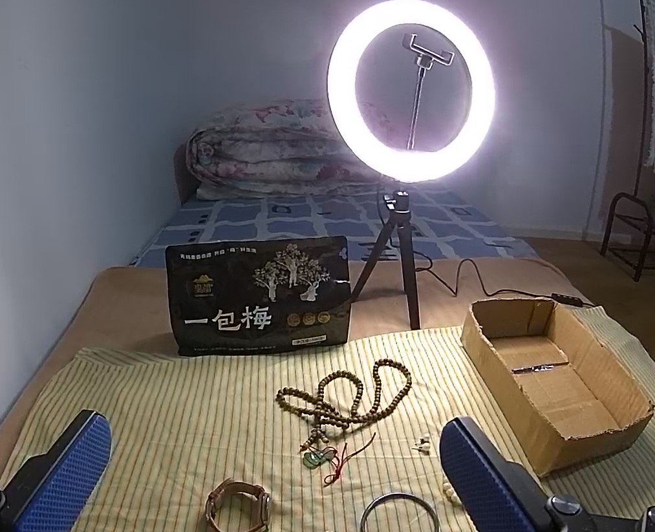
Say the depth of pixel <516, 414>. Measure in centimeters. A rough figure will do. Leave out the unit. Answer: 38
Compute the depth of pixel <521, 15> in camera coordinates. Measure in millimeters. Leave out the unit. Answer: 1582
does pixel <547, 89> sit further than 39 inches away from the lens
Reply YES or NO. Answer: YES.
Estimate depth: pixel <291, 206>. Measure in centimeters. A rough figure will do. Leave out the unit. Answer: 124
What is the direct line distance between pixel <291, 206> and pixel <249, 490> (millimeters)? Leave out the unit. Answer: 1011
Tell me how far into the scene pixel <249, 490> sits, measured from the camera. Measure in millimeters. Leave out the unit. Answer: 310
